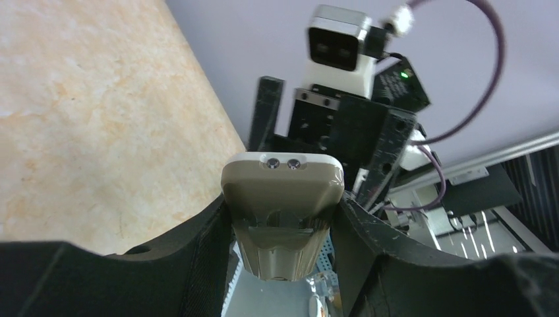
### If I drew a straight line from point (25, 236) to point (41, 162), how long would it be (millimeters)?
80 millimeters

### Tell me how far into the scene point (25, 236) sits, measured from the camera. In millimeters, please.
265 millimeters

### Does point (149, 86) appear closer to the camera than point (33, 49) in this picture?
Nope

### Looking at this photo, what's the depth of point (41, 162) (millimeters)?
302 millimeters

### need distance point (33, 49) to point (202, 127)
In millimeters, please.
330 millimeters

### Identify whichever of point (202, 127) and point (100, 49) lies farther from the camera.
Point (202, 127)

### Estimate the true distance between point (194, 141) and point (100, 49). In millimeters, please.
225 millimeters

